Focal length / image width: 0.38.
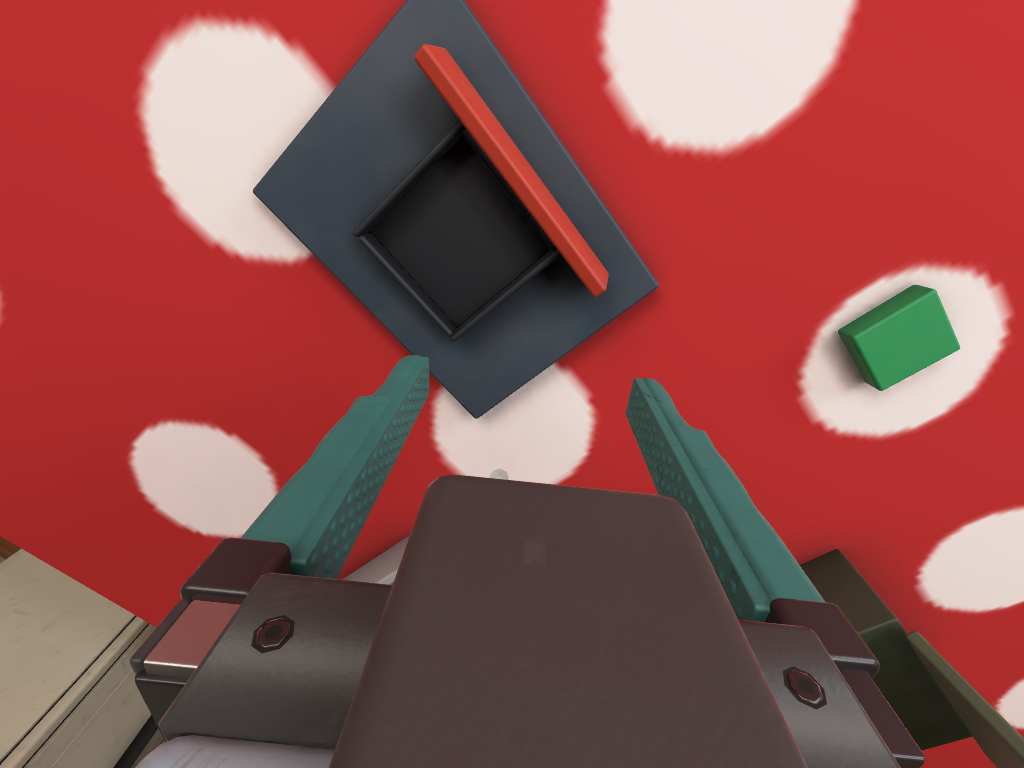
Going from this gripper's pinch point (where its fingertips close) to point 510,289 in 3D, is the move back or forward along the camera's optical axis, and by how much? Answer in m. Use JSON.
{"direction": "forward", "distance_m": 0.055}

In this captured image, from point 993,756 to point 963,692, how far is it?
0.401 feet

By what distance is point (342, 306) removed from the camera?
10.16 inches

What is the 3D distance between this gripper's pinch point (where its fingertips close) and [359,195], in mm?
142

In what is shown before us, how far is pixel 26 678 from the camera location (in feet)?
1.50

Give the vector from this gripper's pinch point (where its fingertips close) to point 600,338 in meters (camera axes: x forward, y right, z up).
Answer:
(0.091, 0.048, 0.029)

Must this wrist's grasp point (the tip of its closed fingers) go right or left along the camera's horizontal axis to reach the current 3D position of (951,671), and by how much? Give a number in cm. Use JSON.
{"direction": "right", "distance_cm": 24.5}

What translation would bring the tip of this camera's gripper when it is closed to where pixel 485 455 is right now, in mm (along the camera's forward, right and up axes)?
(133, -26, -51)

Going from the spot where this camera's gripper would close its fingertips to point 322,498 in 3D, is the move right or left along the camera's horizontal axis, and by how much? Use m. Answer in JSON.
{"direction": "left", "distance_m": 0.047}

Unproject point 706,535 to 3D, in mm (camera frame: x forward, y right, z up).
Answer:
(95, 44, -35)

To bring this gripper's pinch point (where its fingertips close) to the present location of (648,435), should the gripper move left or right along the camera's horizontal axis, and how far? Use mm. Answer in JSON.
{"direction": "right", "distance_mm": 39}

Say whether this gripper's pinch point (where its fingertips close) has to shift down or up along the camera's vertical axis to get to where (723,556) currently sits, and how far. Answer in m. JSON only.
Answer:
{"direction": "down", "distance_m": 0.035}

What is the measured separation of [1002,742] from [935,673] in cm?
3.9

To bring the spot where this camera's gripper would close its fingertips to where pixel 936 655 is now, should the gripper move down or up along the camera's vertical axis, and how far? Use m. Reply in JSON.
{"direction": "down", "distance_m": 0.161}

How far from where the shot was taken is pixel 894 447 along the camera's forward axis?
28.4 cm

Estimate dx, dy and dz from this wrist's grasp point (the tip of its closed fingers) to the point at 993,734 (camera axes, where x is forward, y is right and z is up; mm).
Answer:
(56, 253, -188)

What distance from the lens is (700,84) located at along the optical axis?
0.663 feet

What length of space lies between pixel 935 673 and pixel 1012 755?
0.135 feet

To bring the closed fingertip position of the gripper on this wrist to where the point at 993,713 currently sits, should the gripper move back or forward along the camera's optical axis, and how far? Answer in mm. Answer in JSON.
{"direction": "forward", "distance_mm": 50}

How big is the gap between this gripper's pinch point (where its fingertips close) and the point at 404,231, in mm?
119
